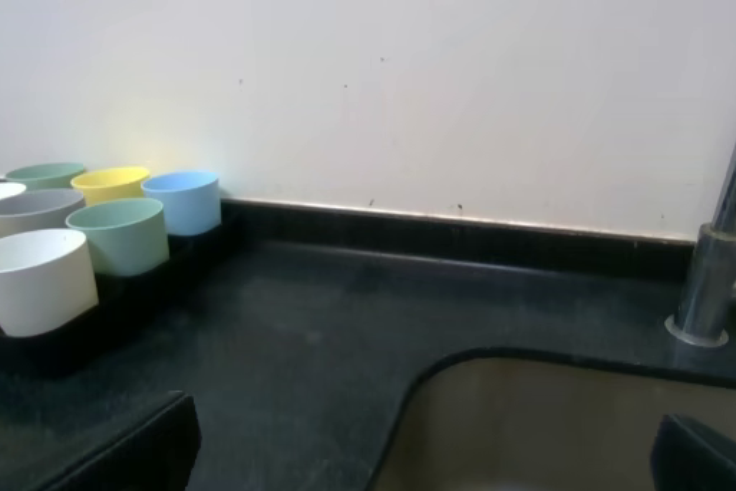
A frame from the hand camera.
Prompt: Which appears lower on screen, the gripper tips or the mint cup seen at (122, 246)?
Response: the gripper tips

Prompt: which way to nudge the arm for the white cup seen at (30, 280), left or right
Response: left

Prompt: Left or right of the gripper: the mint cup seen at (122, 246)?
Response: left

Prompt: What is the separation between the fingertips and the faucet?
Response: 344 mm

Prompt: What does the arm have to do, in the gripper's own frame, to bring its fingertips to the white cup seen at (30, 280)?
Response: left by 282 mm / down by 90 mm / forward by 208 mm

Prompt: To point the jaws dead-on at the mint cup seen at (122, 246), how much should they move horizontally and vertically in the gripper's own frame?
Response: left by 265 mm / down by 100 mm

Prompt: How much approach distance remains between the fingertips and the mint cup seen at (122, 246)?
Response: 284 mm

